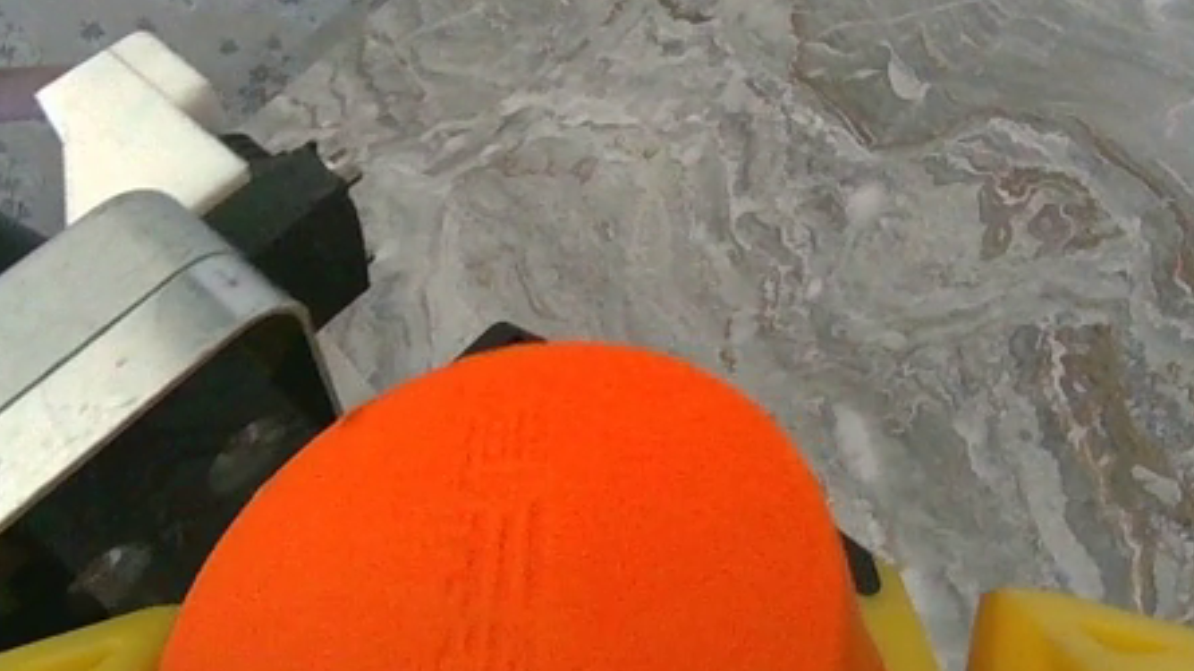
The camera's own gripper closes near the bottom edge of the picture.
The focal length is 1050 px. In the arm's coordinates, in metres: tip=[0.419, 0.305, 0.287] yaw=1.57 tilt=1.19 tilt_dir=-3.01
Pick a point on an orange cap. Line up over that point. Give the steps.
Orange cap: pixel (532, 656)
Where the gripper would land: (597, 647)
Offset right in the picture ≈ 0.003 m
Offset up in the picture ≈ -0.009 m
Picture right, in the arm's axes = (cos(yaw), sin(yaw)) = (cos(1.57), sin(1.57)) = (0.001, 1.000)
Picture up, in the arm's axes = (-sin(yaw), cos(yaw)) = (-1.000, 0.001)
Move = offset right × picture right + offset up × picture up = 0.003 × (0.001, 1.000) + (-0.009) × (-1.000, 0.001) = (0.009, 0.003) m
Target = tip + move = (0.419, 0.305) + (0.009, 0.003) = (0.428, 0.308) m
Distance to move = √(0.009² + 0.003²) = 0.009 m
Lined up before moving (within 0.02 m)? 0.009 < 0.02, so yes
